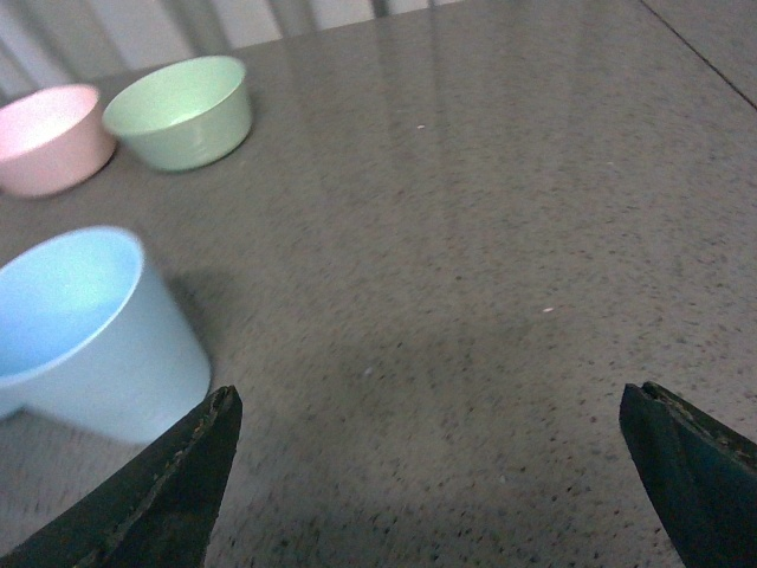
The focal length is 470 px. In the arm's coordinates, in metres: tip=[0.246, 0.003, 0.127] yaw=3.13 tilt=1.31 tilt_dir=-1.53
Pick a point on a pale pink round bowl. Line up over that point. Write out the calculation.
Pale pink round bowl: at (56, 144)
Going straight down, the gripper lands at: (451, 551)
Error right in the picture ≈ -0.280 m
Error up in the picture ≈ 0.284 m
Picture right, in the arm's axes = (cos(yaw), sin(yaw)) = (cos(3.13), sin(3.13)) = (-1.000, 0.012)
Picture up, in the arm's axes = (-sin(yaw), cos(yaw)) = (-0.012, -1.000)
Move = error right * picture right + error up * picture up = -0.280 * (-1.000, 0.012) + 0.284 * (-0.012, -1.000) = (0.277, -0.287) m
Target = tip + move = (0.246, 0.003) + (0.277, -0.287) = (0.523, -0.284) m
Distance to move = sqrt(0.277^2 + (-0.287)^2) = 0.399 m
Already lined up (within 0.02 m)? 0.399 >= 0.02, so no
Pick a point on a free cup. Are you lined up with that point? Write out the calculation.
Free cup: at (101, 354)
Going straight down, the gripper lands at: (451, 551)
Error right in the picture ≈ -0.116 m
Error up in the picture ≈ 0.047 m
Picture right, in the arm's axes = (cos(yaw), sin(yaw)) = (cos(3.13), sin(3.13)) = (-1.000, 0.012)
Picture up, in the arm's axes = (-sin(yaw), cos(yaw)) = (-0.012, -1.000)
Move = error right * picture right + error up * picture up = -0.116 * (-1.000, 0.012) + 0.047 * (-0.012, -1.000) = (0.115, -0.048) m
Target = tip + move = (0.246, 0.003) + (0.115, -0.048) = (0.361, -0.045) m
Distance to move = sqrt(0.115^2 + (-0.048)^2) = 0.125 m
Lined up (within 0.02 m)? 0.125 >= 0.02, so no
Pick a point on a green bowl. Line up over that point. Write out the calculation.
Green bowl: at (159, 105)
Going straight down, the gripper lands at: (451, 551)
Error right in the picture ≈ -0.222 m
Error up in the picture ≈ 0.353 m
Picture right, in the arm's axes = (cos(yaw), sin(yaw)) = (cos(3.13), sin(3.13)) = (-1.000, 0.012)
Picture up, in the arm's axes = (-sin(yaw), cos(yaw)) = (-0.012, -1.000)
Move = error right * picture right + error up * picture up = -0.222 * (-1.000, 0.012) + 0.353 * (-0.012, -1.000) = (0.218, -0.356) m
Target = tip + move = (0.246, 0.003) + (0.218, -0.356) = (0.464, -0.353) m
Distance to move = sqrt(0.218^2 + (-0.356)^2) = 0.417 m
Already lined up (within 0.02 m)? 0.417 >= 0.02, so no
